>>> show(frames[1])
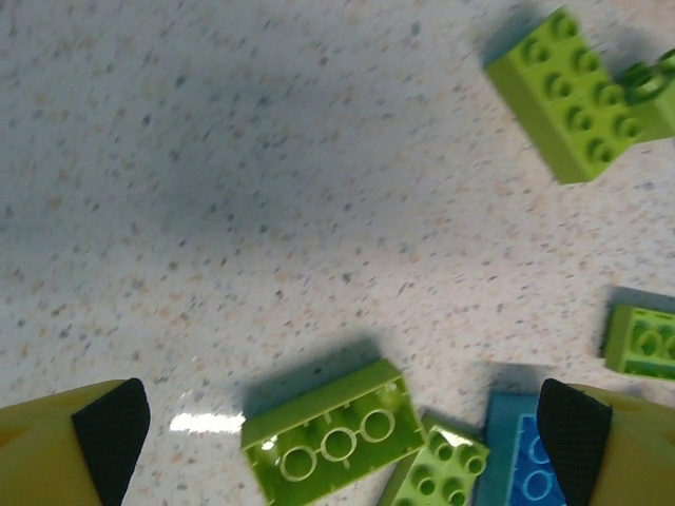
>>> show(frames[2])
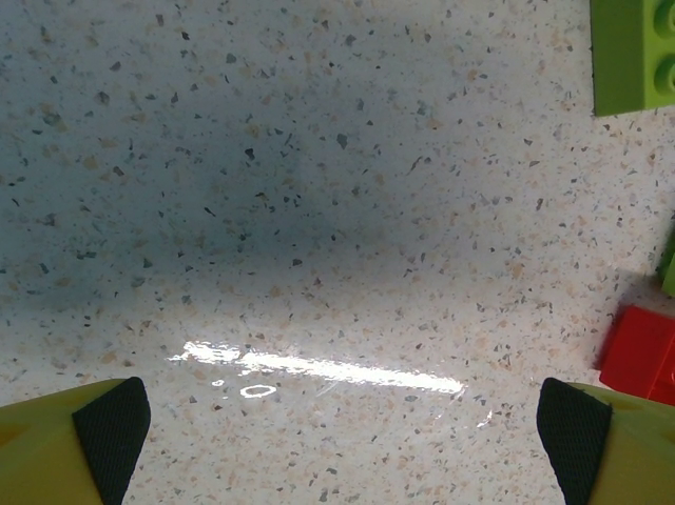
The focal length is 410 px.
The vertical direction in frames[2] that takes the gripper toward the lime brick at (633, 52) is up.
